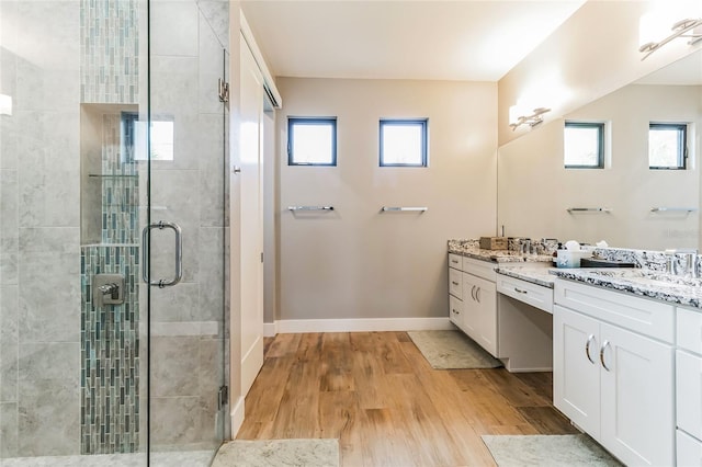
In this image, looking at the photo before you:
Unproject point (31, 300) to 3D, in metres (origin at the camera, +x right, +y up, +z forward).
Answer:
(-1.44, -0.30, 1.52)

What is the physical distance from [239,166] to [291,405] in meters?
1.52

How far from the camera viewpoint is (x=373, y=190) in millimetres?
3592

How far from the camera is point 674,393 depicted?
1205 millimetres

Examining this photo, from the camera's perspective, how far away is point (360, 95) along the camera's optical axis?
11.7 feet

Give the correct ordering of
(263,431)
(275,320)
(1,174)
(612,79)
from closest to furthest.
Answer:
(1,174) → (263,431) → (612,79) → (275,320)

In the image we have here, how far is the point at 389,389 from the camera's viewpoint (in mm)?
2328

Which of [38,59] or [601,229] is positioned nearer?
[38,59]

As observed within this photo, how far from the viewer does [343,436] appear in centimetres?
181

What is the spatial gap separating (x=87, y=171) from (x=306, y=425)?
5.62 ft

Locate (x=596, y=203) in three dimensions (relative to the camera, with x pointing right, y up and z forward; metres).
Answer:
(1.69, 0.21, 2.33)

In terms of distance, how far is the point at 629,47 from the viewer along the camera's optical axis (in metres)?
2.17

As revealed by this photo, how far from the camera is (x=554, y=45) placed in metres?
2.82

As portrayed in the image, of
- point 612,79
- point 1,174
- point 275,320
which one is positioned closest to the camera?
point 1,174

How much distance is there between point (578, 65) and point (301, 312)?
3.25m

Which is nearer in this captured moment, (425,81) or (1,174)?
(1,174)

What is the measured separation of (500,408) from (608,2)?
9.11 ft

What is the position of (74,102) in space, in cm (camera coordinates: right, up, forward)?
(-130, 62, 159)

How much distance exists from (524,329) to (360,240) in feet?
5.62

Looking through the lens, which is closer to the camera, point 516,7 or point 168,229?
point 168,229

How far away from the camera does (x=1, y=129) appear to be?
145 centimetres

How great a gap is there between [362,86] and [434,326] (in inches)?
105

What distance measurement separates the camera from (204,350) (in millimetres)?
1645
